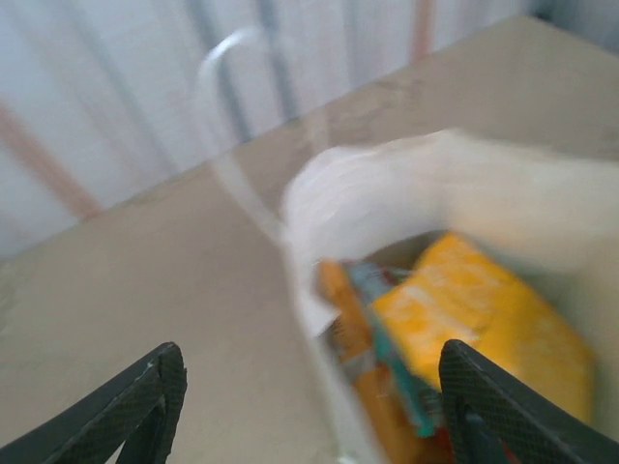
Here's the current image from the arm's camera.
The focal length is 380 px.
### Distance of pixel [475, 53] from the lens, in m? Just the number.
0.669

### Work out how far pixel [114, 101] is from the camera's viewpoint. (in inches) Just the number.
18.9

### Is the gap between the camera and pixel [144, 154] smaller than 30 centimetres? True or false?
False.

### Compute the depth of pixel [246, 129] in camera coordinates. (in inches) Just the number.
24.0

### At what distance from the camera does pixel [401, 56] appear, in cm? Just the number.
65.8

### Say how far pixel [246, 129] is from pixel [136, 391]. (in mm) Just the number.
576

